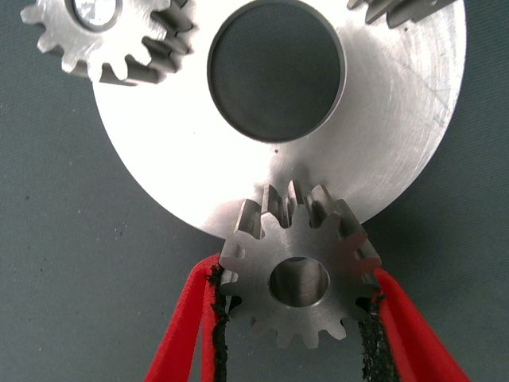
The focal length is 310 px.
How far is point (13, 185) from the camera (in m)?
0.13
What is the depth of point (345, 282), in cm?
8.0
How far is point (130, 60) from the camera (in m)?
0.09
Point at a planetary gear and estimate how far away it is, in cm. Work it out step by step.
Position in the image: (312, 248)
Endpoints: (232, 234), (368, 297)
Apparent span = sqrt((368 - 232)^2 + (297 - 234)^2) = 150 px
Physical span ≈ 3.9 cm
Depth = focal length * physical span / apparent span = 310 * 3.9 / 150 = 8.1 cm
